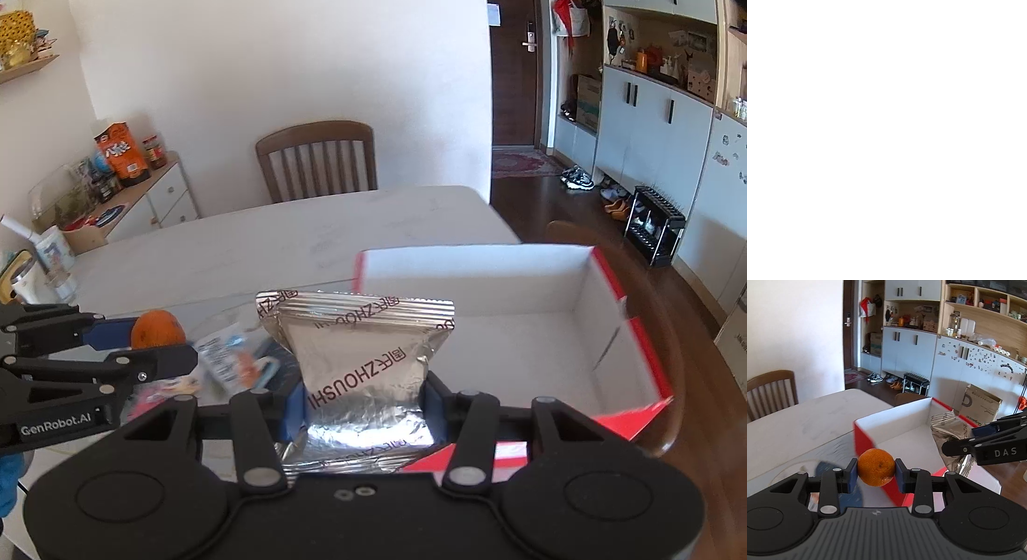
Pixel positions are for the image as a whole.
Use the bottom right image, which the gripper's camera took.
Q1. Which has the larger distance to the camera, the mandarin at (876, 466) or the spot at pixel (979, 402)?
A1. The spot at pixel (979, 402).

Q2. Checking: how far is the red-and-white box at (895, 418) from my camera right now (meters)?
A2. Approximately 0.425 m.

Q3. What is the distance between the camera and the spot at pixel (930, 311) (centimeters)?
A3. Approximately 177.7 cm.

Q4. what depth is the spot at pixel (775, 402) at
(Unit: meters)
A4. Approximately 0.913 m.

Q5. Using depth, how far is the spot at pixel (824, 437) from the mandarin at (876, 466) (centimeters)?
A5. Approximately 35.5 cm.

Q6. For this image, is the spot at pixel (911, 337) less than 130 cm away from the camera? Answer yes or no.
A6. No.

